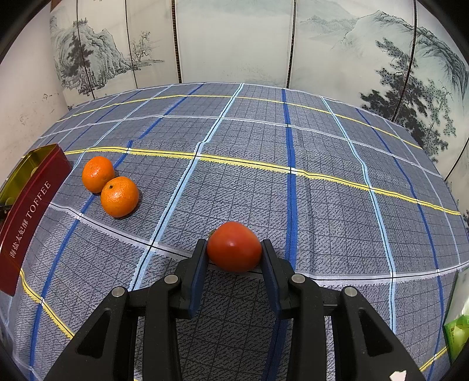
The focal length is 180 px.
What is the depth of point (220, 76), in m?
0.67
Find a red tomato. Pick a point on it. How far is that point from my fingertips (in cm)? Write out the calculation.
Where the fingertips would meet: pixel (234, 248), depth ~ 12.9 cm
Red tomato: pixel (234, 246), depth ~ 10.0 cm
Forward = object depth - fingertip depth = 10.0 - 12.9 = -2.9 cm
Right of the fingertips ~ 0.0 cm
Down from the fingertips ~ -0.9 cm
Straight-line distance = sqrt(forward**2 + right**2 + down**2) = sqrt((-2.9)**2 + 0.0**2 + (-0.9)**2) = 3.0 cm
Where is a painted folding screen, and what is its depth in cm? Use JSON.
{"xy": [234, 44], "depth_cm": 53.5}
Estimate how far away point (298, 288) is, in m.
0.07
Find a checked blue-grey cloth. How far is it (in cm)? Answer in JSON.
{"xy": [322, 146], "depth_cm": 21.6}
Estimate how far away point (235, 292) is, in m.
0.11
